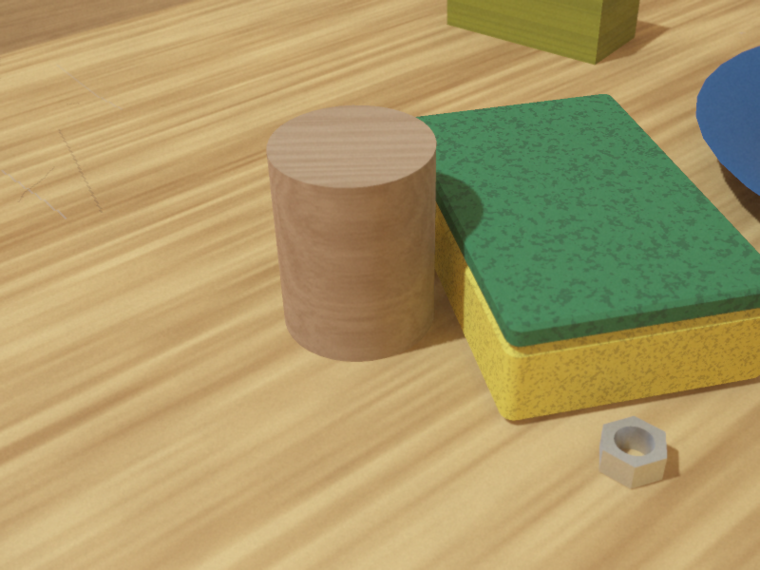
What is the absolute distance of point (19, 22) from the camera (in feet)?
6.809

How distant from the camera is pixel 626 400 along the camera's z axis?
0.695 feet

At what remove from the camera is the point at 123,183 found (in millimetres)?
297

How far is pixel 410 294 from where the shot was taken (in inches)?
8.73

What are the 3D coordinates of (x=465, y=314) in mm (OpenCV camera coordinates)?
(21, 7, 228)

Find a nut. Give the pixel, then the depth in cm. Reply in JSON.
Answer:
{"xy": [636, 440], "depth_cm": 20.1}

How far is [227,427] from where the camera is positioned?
21.1 cm

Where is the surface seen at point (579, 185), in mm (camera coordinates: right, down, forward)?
(50, -25, 236)

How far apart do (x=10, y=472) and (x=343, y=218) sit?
90 mm

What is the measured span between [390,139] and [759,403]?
0.337 feet

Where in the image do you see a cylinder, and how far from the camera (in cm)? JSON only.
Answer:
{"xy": [354, 229], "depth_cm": 20.4}

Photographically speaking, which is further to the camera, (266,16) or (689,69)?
(266,16)

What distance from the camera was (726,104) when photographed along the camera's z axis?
0.975 feet

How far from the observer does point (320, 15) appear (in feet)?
1.332

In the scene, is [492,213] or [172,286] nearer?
[492,213]

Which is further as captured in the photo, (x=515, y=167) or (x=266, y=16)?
(x=266, y=16)

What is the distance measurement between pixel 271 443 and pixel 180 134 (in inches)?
5.94

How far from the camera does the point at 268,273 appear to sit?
25.7 cm

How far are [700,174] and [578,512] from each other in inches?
5.67
